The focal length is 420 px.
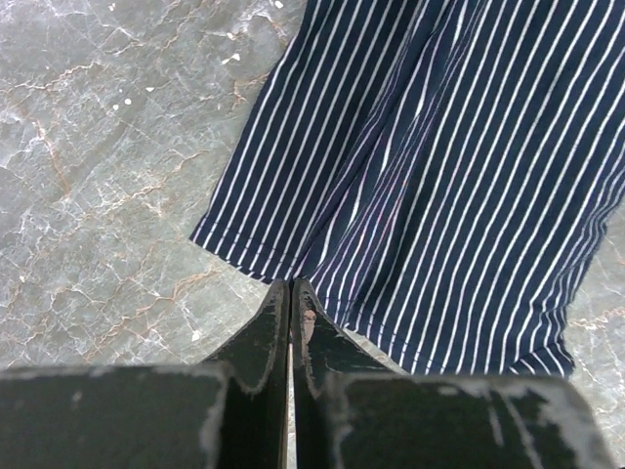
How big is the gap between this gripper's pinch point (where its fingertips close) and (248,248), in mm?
75

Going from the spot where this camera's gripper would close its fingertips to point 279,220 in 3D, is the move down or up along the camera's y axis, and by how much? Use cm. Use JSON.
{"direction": "up", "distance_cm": 2.6}

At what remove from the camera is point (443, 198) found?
0.695ft

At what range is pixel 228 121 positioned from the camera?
0.212 meters

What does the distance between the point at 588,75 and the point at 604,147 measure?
0.034 m

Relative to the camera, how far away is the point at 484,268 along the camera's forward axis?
21.8 centimetres

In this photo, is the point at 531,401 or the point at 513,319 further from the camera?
the point at 513,319

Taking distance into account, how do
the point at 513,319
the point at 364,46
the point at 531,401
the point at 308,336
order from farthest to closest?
the point at 513,319
the point at 364,46
the point at 308,336
the point at 531,401

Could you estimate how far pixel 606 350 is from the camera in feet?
0.743

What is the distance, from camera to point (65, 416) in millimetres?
31

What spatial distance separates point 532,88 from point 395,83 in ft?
0.206

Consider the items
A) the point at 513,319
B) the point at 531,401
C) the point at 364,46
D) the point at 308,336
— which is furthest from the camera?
the point at 513,319

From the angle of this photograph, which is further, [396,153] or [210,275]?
[210,275]

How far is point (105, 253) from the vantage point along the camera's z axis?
230 millimetres

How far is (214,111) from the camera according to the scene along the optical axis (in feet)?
0.693

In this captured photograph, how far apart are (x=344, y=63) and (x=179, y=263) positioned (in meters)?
0.134

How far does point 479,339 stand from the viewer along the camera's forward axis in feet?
0.742

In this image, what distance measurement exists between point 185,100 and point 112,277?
10.6 centimetres

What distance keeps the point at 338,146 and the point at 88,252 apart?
150 mm

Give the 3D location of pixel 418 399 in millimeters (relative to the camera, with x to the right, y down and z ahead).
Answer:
(8, 13, 32)

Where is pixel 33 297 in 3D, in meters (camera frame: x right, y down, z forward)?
(-0.163, 0.037, 0.239)

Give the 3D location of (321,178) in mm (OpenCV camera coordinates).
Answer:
(4, -28, 214)

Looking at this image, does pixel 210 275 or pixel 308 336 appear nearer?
pixel 308 336

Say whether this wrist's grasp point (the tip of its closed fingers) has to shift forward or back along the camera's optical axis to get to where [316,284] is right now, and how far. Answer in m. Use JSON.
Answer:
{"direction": "forward", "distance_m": 0.075}

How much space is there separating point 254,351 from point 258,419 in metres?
0.037

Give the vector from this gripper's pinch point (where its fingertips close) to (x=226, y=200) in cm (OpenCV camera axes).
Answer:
(-3.7, -3.6, 6.8)

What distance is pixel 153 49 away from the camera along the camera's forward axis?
0.677ft
